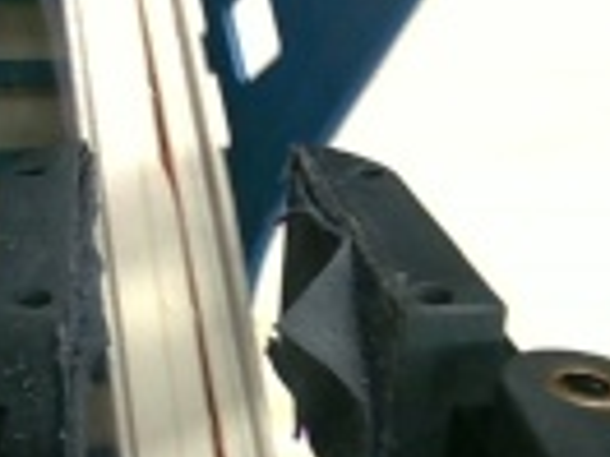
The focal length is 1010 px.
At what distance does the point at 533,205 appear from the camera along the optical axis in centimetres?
31.3

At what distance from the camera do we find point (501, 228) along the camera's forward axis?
305 mm

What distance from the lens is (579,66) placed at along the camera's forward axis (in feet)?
1.108

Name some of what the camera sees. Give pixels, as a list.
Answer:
- book (145, 200)

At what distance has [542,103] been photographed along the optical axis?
326 mm

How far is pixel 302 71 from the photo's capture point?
0.113m

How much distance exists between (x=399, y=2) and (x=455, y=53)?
0.695 feet

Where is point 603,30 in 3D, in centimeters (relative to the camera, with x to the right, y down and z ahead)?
(9.4, -6.5, 34.7)

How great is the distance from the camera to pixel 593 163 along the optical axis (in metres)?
0.328

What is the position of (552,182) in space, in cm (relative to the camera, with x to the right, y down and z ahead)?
(7.1, -1.4, 31.9)

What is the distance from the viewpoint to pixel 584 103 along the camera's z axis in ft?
1.096

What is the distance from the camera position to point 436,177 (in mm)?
299
